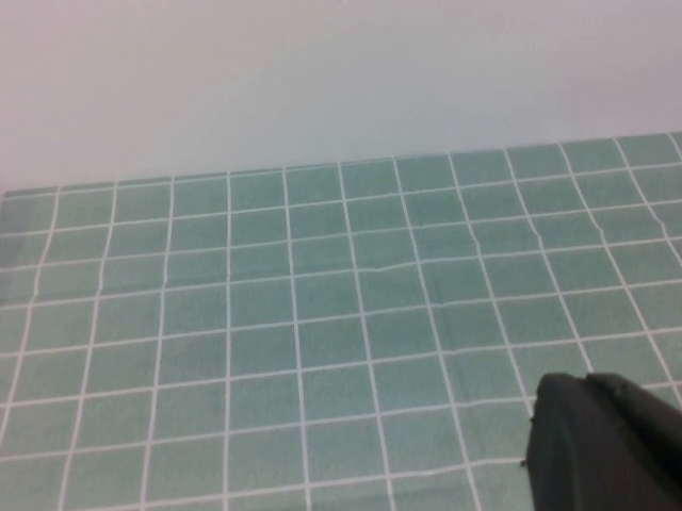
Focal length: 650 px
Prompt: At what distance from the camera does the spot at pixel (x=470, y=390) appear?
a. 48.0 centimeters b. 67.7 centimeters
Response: a

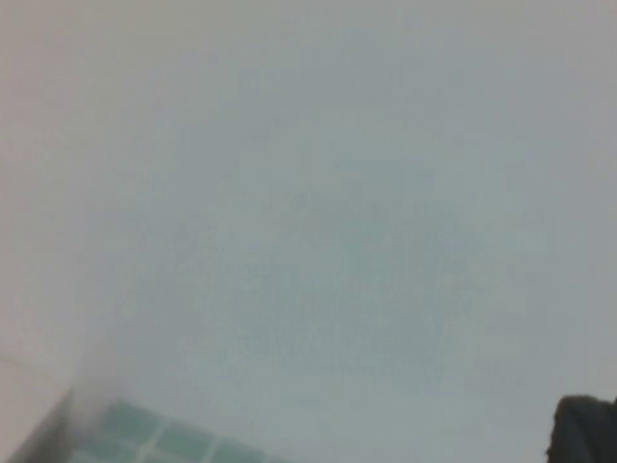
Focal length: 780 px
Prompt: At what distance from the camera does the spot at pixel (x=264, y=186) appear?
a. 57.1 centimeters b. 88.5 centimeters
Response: a

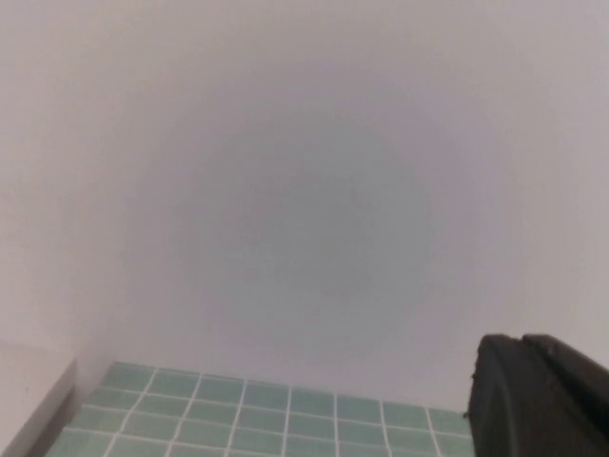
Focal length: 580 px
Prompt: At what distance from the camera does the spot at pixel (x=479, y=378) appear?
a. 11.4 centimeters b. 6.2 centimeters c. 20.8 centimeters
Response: a

